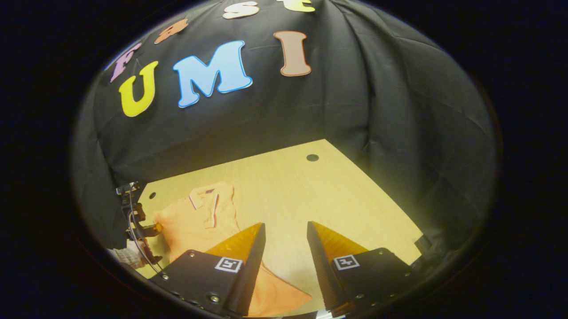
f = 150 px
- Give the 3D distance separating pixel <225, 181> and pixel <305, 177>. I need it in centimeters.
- That's roughly 33.1 centimeters.
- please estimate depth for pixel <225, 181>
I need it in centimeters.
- Roughly 55.6 centimeters from the viewpoint.
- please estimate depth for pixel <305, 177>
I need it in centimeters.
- Depth: 51.2 centimeters.
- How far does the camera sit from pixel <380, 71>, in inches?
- It's about 15.0 inches away.
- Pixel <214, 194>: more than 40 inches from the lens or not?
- no
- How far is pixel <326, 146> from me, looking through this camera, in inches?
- I'd estimate 27.4 inches.
